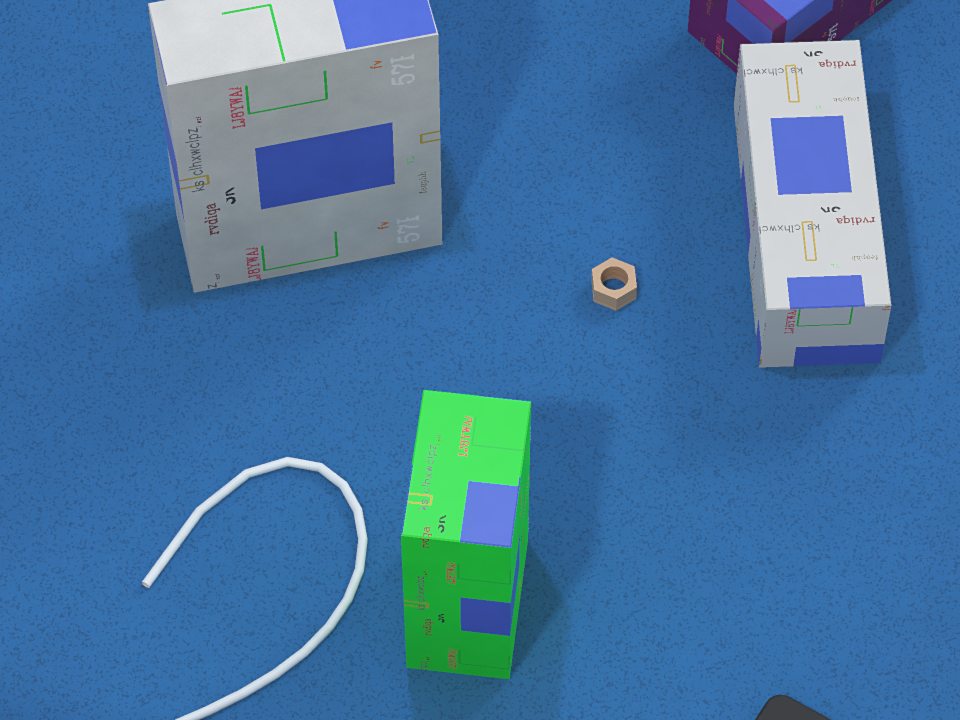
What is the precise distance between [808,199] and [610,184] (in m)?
0.143

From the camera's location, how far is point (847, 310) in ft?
6.771

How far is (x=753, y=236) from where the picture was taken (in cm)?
211.9

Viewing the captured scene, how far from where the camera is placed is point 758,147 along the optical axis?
2117 millimetres

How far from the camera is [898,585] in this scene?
204.1cm

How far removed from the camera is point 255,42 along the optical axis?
6.470 feet

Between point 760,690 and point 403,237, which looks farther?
point 403,237

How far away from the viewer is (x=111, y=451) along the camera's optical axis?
2.087 m

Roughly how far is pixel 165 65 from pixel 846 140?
423mm

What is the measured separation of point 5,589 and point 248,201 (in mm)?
265

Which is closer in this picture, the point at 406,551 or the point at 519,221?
the point at 406,551

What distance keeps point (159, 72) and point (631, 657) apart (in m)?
0.426

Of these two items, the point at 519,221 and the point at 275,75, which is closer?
the point at 275,75

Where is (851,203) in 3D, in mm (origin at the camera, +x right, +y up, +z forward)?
(219, 92, 2097)

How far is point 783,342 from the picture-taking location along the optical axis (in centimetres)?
209.2

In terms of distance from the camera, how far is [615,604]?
80.13 inches

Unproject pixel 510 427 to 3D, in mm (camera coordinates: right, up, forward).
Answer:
(16, -36, 1911)
